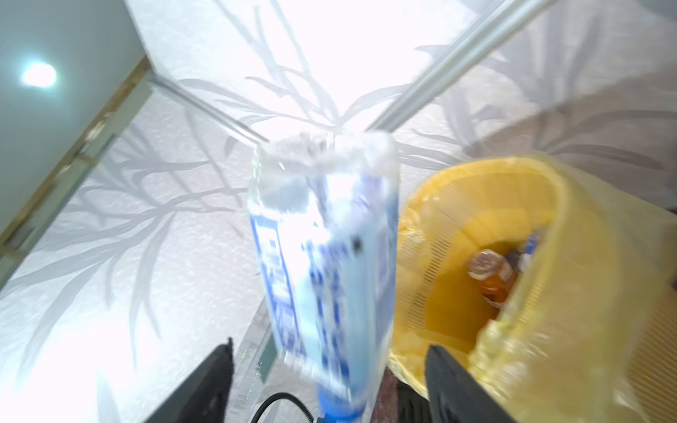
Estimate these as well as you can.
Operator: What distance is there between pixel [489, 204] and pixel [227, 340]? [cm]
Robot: 70.9cm
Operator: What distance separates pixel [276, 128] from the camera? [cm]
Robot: 68.9cm
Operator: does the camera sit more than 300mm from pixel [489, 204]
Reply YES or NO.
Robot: YES
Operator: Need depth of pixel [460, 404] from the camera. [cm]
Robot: 7.2cm
